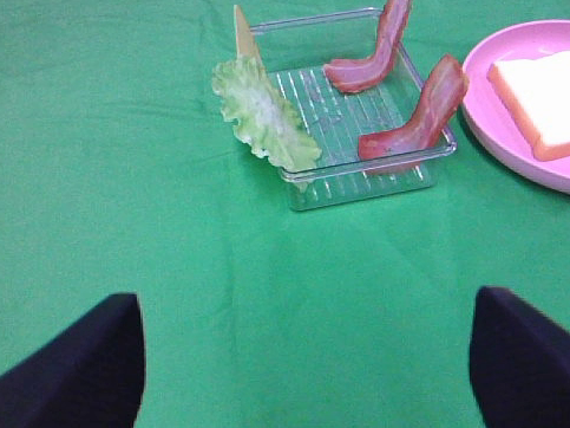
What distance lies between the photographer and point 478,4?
0.62 metres

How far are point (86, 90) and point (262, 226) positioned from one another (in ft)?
0.76

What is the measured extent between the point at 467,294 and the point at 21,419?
0.36 metres

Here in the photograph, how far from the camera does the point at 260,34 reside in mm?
527

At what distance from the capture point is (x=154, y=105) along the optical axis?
53.1 cm

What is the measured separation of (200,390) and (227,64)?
0.23m

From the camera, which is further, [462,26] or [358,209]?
[462,26]

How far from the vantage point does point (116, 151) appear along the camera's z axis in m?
0.50

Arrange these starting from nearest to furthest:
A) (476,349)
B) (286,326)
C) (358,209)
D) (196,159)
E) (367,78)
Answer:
(476,349)
(286,326)
(358,209)
(196,159)
(367,78)

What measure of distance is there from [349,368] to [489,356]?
10.75 inches

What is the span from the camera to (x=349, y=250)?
0.43 m

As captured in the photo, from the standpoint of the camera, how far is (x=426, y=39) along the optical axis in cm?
58.1

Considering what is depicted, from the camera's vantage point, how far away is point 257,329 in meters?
0.39

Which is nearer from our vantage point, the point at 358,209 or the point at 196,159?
the point at 358,209

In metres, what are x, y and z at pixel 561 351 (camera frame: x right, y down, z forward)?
(0.043, 0.021, 0.091)

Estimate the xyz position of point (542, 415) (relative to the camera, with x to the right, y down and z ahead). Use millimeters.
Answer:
(40, 31, 92)

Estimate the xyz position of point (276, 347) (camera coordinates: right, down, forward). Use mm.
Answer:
(-5, 86, 385)

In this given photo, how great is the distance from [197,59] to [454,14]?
276 mm

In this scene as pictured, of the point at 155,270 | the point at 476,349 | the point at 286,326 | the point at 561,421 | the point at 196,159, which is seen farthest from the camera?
the point at 196,159

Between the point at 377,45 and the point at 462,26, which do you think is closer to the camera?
the point at 377,45

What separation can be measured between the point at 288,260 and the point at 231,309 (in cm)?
5.4

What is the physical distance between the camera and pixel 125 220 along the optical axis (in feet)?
1.48

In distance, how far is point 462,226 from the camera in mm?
439
